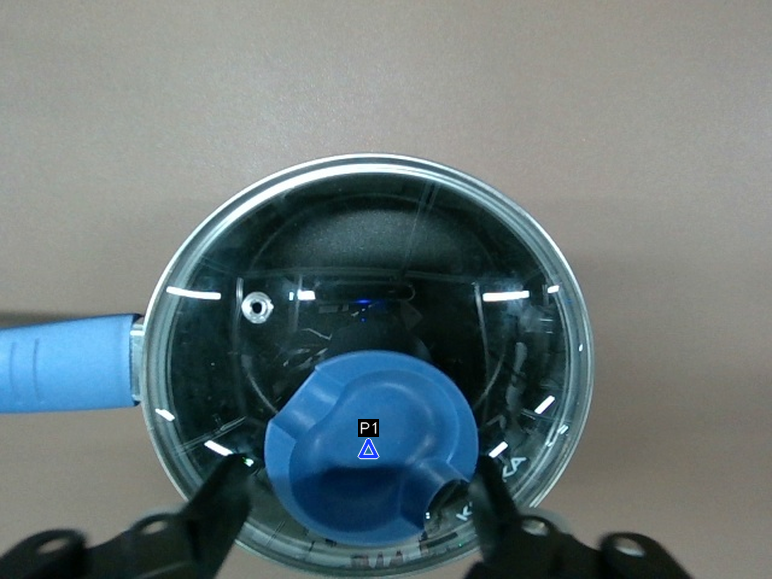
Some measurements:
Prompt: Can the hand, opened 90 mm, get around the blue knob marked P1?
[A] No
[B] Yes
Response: B

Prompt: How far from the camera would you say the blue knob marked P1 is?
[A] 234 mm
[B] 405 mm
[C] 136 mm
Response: C

